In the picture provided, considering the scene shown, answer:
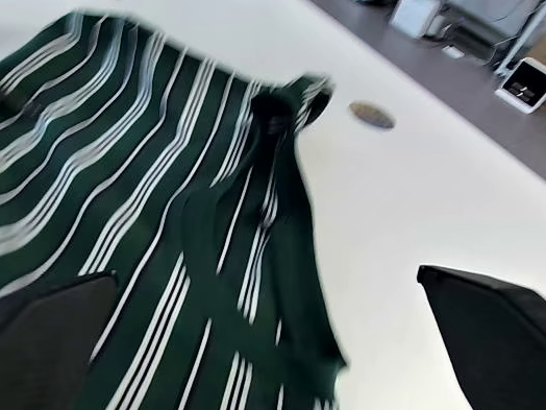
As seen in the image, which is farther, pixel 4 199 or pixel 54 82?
pixel 54 82

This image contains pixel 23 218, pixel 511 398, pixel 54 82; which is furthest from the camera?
pixel 54 82

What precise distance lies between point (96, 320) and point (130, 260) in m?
0.080

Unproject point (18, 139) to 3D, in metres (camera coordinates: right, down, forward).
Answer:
(-0.155, -0.039, 0.201)

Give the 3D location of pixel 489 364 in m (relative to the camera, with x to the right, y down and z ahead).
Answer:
(0.047, 0.034, 0.064)

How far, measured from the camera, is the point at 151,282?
153 mm

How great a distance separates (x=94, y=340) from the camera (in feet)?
0.268

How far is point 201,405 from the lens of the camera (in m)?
0.121

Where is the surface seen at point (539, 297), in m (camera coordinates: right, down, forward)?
(0.054, 0.019, 0.061)

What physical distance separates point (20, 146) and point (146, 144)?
0.231 feet

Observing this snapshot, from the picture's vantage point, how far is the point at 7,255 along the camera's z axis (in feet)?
0.478

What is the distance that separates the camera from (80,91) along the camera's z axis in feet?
0.802

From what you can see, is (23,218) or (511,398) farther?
(23,218)

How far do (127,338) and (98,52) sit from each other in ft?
0.786

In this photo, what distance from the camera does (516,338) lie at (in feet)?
0.190

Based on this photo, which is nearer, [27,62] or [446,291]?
[446,291]

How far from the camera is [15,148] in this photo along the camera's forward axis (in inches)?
7.65

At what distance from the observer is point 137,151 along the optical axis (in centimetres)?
21.7

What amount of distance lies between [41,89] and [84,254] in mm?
149

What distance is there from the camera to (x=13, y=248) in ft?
0.488

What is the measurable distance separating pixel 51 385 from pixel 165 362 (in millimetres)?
72

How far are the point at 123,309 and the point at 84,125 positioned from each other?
142 millimetres

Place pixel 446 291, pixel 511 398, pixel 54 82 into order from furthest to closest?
pixel 54 82 → pixel 446 291 → pixel 511 398
